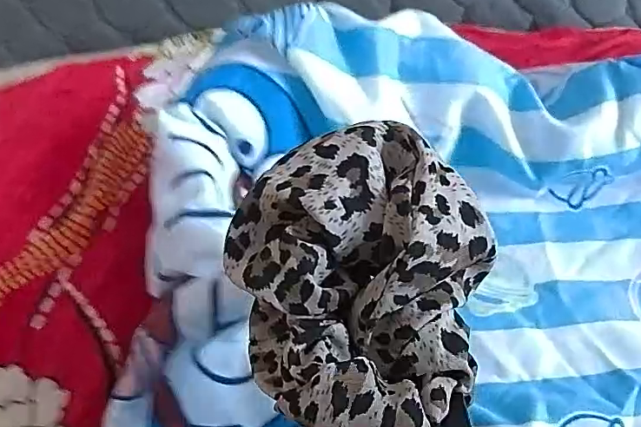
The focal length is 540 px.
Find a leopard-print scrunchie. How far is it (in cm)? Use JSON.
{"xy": [358, 243], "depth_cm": 11.5}
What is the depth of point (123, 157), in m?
0.265
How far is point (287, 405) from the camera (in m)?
0.101
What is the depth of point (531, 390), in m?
0.195
